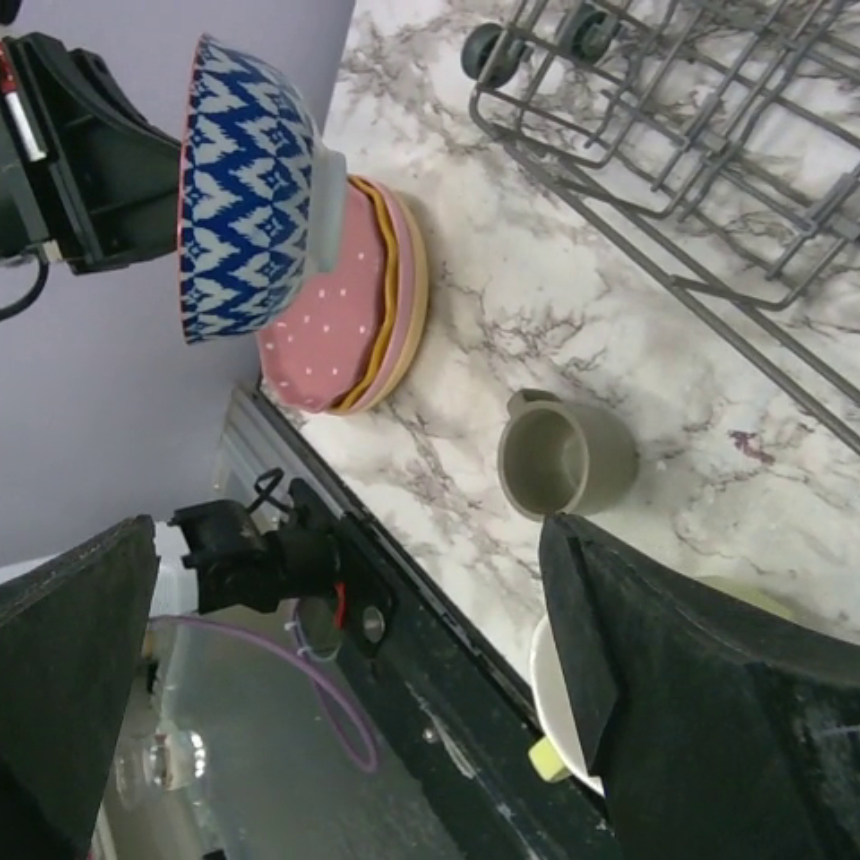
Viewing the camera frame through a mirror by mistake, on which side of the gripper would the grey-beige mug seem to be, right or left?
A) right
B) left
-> B
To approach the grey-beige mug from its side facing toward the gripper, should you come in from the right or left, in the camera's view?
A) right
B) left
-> B
